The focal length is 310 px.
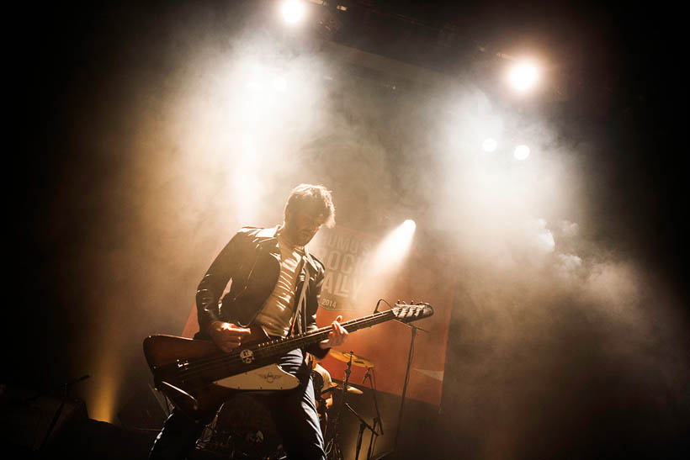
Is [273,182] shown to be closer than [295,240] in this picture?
No

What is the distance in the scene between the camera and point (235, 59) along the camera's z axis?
457cm

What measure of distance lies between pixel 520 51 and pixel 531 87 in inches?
22.7

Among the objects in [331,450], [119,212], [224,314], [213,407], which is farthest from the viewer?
[119,212]

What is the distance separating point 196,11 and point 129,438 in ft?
16.2

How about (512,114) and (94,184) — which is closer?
(94,184)

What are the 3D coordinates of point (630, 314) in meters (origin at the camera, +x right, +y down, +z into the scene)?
(4.22, 1.24, 4.61)

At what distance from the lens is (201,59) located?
4363 mm

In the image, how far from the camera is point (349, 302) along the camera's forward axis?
4.45m

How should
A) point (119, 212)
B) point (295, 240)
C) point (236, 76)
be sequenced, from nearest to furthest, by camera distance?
1. point (295, 240)
2. point (119, 212)
3. point (236, 76)

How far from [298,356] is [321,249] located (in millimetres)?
2690

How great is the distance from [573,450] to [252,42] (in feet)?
23.6

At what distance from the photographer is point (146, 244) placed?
396cm

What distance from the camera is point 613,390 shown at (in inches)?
170

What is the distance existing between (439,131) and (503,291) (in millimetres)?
2782

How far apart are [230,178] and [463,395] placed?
4503 mm

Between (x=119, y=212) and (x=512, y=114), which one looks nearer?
(x=119, y=212)

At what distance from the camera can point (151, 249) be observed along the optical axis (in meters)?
3.98

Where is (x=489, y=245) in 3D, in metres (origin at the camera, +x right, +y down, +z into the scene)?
(2.36, 0.25, 5.11)

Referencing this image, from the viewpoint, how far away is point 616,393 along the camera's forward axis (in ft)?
14.1

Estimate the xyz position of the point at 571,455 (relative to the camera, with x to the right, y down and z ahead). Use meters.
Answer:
(2.97, 2.95, 4.08)

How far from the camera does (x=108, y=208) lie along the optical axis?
12.4 ft

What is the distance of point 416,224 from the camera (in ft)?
16.5
